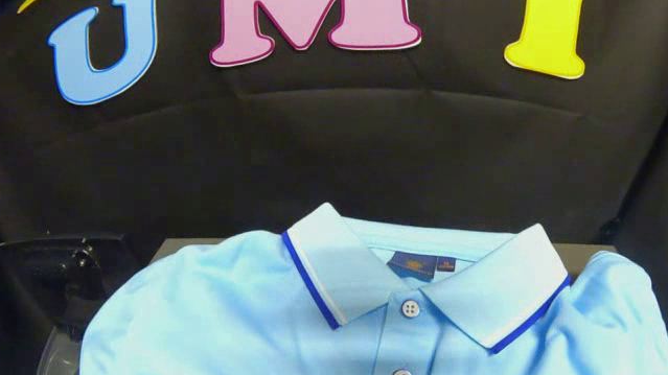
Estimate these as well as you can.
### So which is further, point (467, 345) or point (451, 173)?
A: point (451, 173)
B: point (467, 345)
A: point (451, 173)

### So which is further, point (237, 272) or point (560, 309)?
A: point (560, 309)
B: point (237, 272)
B: point (237, 272)

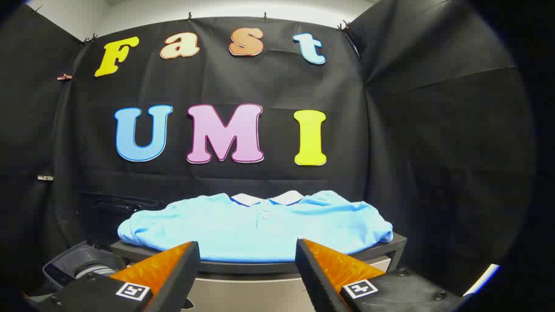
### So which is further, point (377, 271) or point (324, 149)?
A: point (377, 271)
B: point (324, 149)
B: point (324, 149)

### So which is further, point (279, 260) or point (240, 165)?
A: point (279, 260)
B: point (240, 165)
B: point (240, 165)

